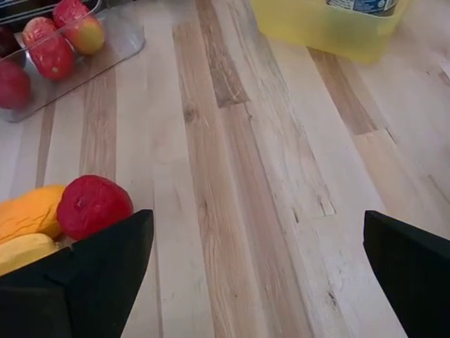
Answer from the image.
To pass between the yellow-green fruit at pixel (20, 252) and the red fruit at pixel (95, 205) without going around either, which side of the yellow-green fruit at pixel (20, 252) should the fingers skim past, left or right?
Right.
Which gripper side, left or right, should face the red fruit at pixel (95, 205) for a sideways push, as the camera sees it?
Left.
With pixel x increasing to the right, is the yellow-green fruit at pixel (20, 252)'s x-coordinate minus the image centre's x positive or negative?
Negative.
